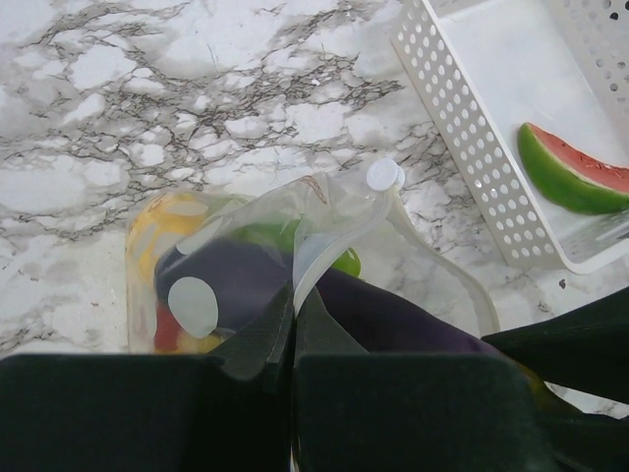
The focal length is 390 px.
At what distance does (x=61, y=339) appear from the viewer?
31.8 cm

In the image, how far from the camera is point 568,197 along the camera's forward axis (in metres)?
0.377

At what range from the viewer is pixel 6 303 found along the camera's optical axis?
12.46 inches

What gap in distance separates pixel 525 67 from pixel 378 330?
0.392 metres

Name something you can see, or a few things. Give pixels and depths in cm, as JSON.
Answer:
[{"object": "zip-top bag", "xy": [423, 256], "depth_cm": 36.9}, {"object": "basket", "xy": [462, 108], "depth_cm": 33.5}]

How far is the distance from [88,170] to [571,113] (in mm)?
490

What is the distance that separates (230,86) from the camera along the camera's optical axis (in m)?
0.370

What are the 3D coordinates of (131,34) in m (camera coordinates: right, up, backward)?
(-0.178, 0.197, -0.364)

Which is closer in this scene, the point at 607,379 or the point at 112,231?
the point at 607,379

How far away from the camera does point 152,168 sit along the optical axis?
34.8 cm

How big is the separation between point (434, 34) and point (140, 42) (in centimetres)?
27.2

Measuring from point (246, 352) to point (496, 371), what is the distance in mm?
57

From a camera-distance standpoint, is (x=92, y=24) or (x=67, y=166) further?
(x=92, y=24)

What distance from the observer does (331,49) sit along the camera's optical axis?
0.389 metres

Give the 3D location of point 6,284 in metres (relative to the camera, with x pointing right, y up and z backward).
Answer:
(-0.261, -0.037, -0.319)

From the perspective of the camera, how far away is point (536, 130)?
1.259 ft

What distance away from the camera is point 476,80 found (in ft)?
1.322

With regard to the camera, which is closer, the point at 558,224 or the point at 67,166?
the point at 67,166
